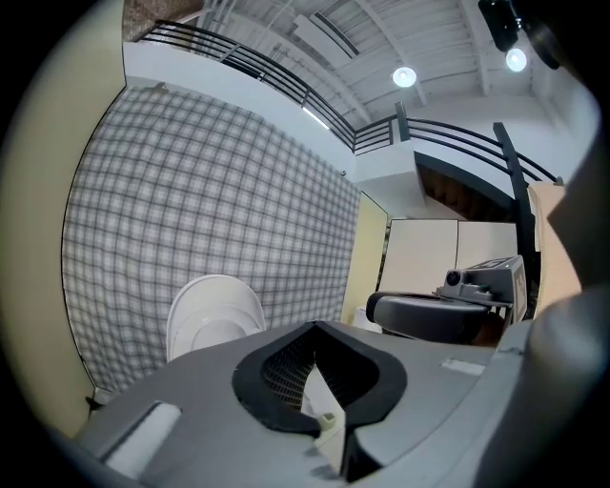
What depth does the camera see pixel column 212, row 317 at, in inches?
14.6 inches
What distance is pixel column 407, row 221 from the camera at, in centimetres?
159.8 centimetres
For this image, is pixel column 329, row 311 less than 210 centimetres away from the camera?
yes
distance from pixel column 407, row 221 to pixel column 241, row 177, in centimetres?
185.7 centimetres
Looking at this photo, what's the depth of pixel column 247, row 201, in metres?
0.637 metres
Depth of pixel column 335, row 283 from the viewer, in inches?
44.3 inches
